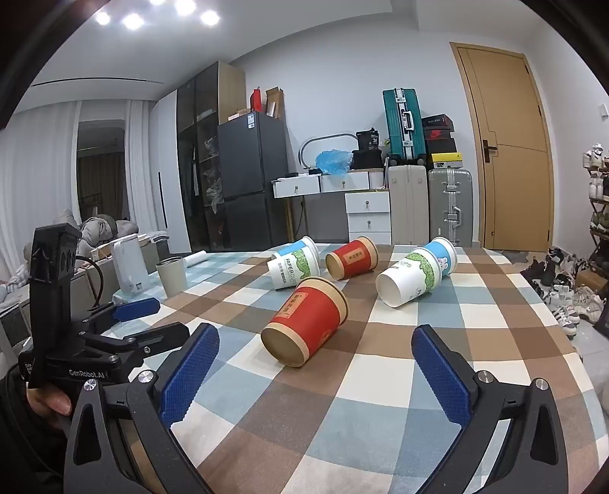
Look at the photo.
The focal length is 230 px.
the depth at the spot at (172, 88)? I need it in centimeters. 209.7 centimeters.
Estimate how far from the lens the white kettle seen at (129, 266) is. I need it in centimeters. 69.0 centimeters.
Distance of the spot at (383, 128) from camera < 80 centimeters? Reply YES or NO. NO.
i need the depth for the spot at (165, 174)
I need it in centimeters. 249.2 centimeters.
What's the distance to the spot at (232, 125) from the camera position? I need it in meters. 1.890 meters.
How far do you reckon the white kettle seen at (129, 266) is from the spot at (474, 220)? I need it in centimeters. 258.3 centimeters.
